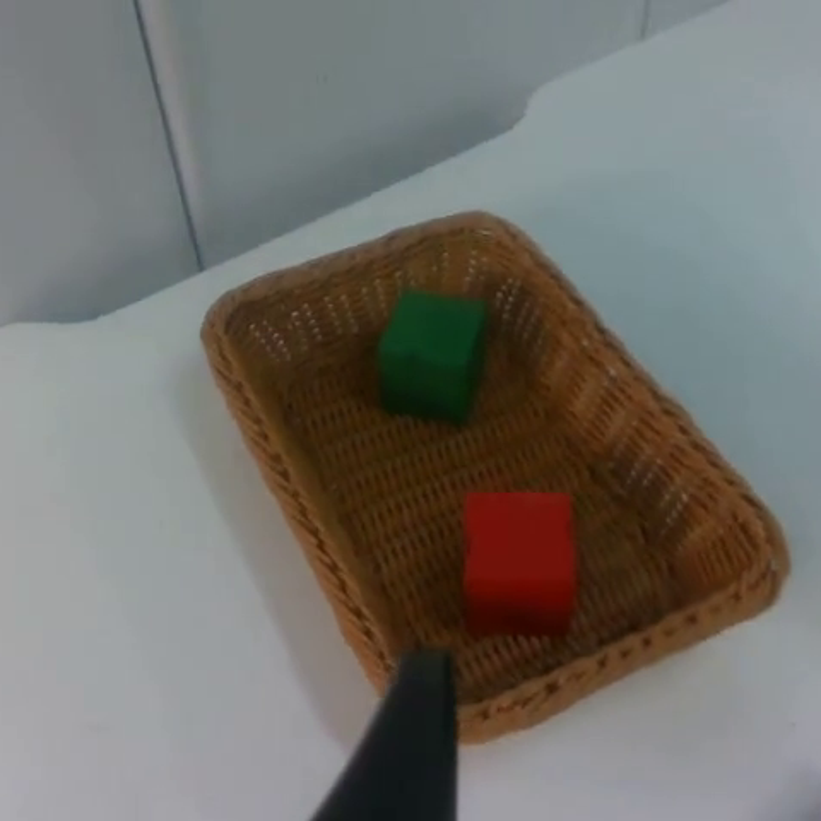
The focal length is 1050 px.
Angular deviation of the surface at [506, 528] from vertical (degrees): 89
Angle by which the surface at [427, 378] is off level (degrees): 89
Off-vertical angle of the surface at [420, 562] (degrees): 89
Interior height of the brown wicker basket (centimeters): 6
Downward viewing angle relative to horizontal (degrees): 50
